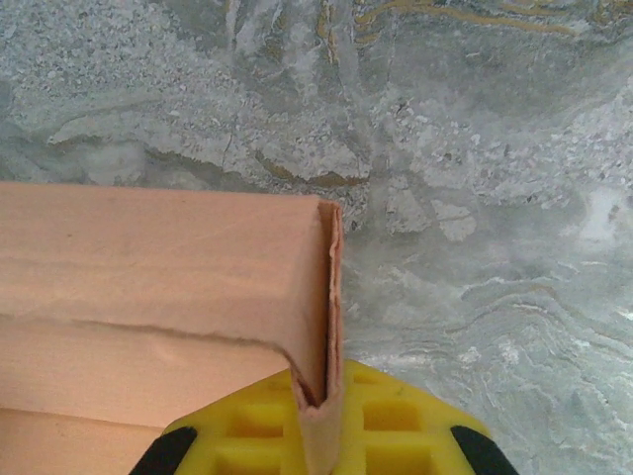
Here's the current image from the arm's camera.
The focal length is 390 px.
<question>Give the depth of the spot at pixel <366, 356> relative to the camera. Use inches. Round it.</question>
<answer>6 in</answer>
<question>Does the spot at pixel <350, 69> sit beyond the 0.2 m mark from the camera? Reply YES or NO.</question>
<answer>NO</answer>
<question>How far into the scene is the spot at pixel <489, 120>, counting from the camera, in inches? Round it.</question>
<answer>5 in</answer>
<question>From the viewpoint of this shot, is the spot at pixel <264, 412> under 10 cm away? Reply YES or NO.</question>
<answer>YES</answer>
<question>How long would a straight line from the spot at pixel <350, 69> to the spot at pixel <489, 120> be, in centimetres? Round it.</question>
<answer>5 cm</answer>
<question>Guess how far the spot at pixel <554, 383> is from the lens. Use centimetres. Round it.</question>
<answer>14 cm</answer>
